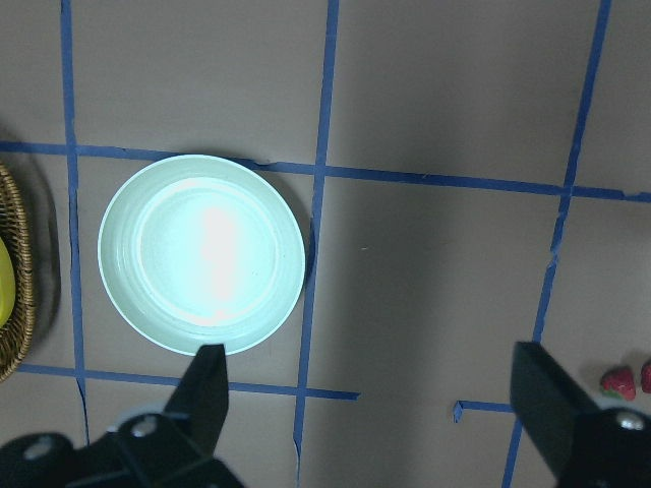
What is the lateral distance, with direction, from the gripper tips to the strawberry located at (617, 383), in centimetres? For the strawberry located at (617, 383): 27.4cm to the right.
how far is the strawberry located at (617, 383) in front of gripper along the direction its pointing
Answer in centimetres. That'd be 30.5cm.
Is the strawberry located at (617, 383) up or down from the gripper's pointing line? To aim directly at the strawberry located at (617, 383), the end effector must shift, in its own frame, down.
